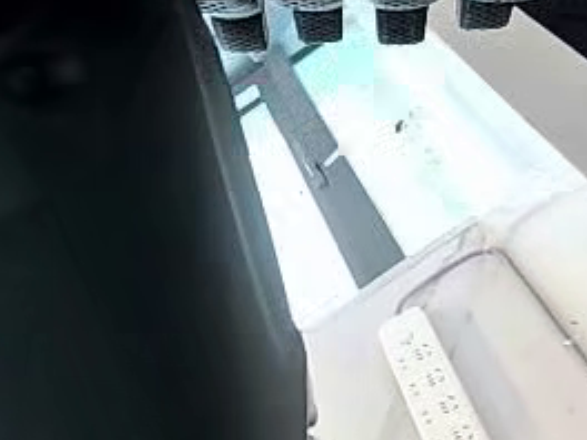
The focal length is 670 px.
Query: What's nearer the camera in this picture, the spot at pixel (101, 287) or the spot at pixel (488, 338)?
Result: The spot at pixel (101, 287)
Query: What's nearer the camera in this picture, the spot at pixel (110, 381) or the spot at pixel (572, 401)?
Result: The spot at pixel (110, 381)
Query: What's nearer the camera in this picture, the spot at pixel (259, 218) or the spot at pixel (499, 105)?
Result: The spot at pixel (259, 218)
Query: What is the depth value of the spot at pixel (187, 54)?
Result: 5.9cm
